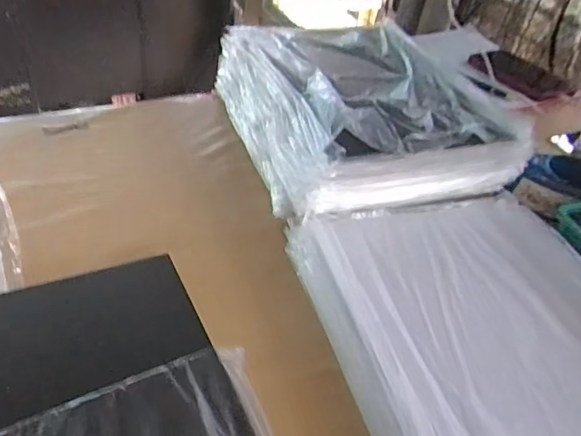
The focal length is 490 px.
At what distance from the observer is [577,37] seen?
1002mm

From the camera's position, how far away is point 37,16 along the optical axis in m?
2.412

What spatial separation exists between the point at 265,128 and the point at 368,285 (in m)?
0.304

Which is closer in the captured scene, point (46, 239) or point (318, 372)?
point (318, 372)

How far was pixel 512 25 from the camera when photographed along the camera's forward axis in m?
1.148

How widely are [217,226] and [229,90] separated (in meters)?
0.303

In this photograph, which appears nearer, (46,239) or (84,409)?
(84,409)

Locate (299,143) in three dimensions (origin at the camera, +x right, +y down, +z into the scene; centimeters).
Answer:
(0.7, -9.7, 67.8)

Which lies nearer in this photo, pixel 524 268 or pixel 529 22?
pixel 524 268

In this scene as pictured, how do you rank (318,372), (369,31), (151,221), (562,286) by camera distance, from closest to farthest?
(318,372), (562,286), (151,221), (369,31)

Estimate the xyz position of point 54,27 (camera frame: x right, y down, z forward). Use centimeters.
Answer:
(-124.7, -102.1, 247.9)

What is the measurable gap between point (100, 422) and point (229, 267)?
1.141 feet

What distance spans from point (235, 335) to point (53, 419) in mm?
284

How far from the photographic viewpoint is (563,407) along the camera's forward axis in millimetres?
532

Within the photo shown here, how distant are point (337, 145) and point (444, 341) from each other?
0.845ft

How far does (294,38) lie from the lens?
0.927 metres

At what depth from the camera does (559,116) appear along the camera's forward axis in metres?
0.966

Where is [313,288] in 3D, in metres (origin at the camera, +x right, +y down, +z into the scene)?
(0.025, 0.087, 0.630)

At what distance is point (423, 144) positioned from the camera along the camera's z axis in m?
0.708

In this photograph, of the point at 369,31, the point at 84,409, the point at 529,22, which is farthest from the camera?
the point at 529,22

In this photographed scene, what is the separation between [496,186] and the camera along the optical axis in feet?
2.587

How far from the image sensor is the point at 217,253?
726 mm

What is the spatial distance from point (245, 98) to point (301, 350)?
1.519ft
